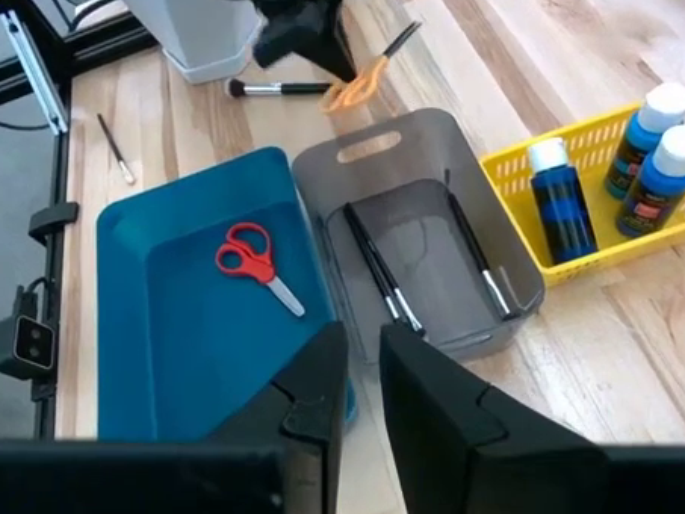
the surface at column 318, row 313 distance from lens ... 17 in.
the surface at column 154, row 200 distance from lens ... 18 in.
the surface at column 622, row 206 distance from lens ... 16 in.
the surface at column 9, row 425 distance from lens ... 54 in.
the surface at column 676, row 357 distance from lens ... 14 in.
